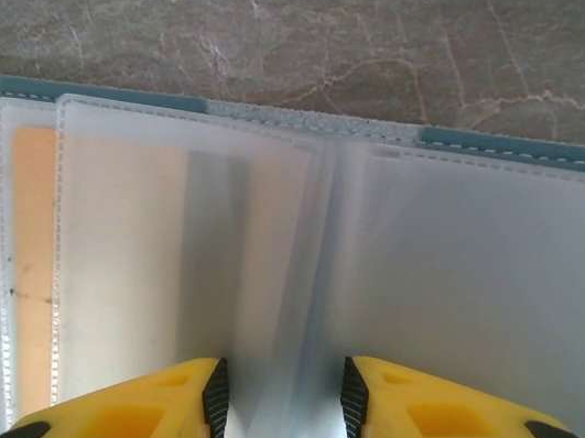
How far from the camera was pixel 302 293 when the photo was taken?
86 mm

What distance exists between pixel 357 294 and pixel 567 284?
3.8cm

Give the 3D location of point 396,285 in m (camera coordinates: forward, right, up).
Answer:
(0.083, 0.020, -0.013)

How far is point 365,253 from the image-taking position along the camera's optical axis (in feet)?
0.271

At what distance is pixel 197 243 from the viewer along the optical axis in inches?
3.43

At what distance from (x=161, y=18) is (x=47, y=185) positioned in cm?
4.4

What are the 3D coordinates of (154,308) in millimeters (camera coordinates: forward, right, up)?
(92, -30, -19)

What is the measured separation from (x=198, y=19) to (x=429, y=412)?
0.084m

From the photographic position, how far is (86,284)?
0.094 meters

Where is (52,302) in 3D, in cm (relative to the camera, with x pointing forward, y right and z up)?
(9.7, -5.5, -1.9)

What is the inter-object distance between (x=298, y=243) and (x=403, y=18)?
4.7 centimetres

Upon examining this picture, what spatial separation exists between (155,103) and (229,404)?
6.7cm

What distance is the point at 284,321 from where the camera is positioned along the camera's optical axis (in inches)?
3.44

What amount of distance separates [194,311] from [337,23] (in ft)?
0.212

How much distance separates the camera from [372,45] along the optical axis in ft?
0.267

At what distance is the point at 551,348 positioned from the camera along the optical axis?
81mm

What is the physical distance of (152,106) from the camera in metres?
0.089

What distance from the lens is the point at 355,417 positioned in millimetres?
85
